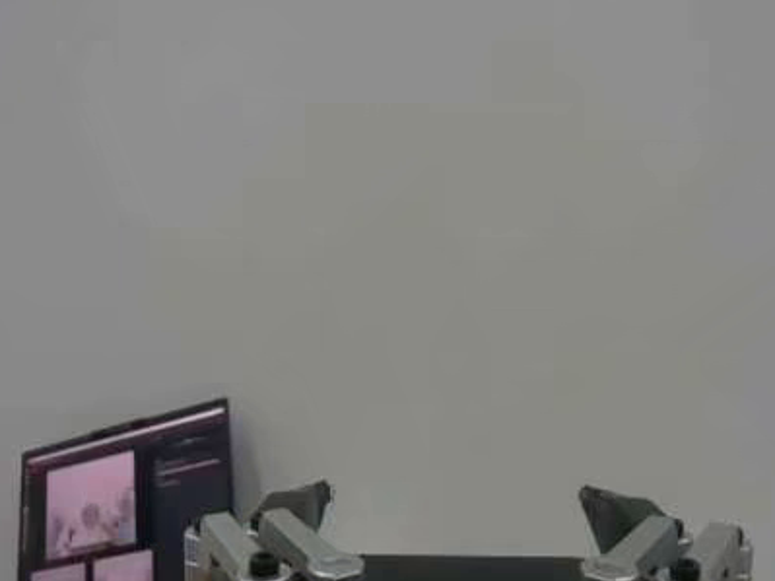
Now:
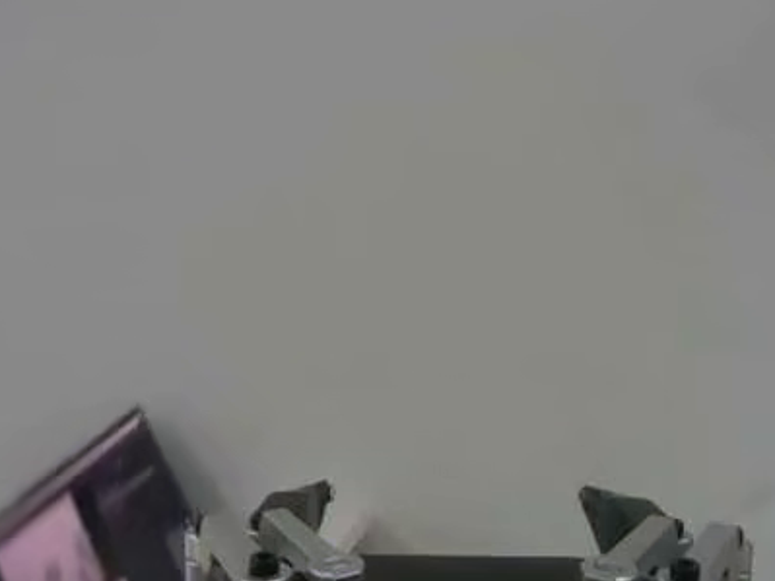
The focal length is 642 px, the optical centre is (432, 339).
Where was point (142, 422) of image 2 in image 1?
[223, 414]
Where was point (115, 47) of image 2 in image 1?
[332, 80]
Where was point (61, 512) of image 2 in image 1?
[120, 463]
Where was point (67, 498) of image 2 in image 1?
[129, 454]
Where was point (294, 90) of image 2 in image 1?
[475, 173]
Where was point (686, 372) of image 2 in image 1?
[755, 578]
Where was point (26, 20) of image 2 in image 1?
[266, 31]
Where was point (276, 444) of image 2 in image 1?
[335, 482]
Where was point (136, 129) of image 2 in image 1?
[323, 155]
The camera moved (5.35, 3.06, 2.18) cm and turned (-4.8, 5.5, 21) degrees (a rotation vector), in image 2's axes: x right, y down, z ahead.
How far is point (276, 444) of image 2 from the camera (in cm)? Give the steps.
Same point in image 1: (335, 482)
Lens distortion: small
With the camera's turn undone = (335, 482) rotated by (4.8, -5.5, -21) degrees = (323, 466)
Shift in x = 323 - 276 = 47 px
Pixels from centre = 323 - 432 = -109 px
Depth = (focal length × move right - pixels from centre × move ahead) / shift = (642 × 5.35 - (-109) × 2.18) / 47 = (3434.7 - (-237.62)) / 47 = 3672.32 / 47 = 78.1 cm
